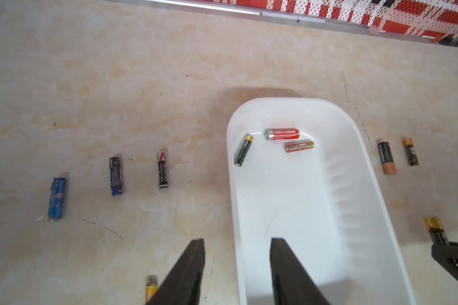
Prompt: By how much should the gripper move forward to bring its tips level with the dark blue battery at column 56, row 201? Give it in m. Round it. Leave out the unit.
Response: 0.09

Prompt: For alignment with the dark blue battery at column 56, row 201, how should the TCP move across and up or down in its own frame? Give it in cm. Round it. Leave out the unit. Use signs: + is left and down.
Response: [+19, +5]

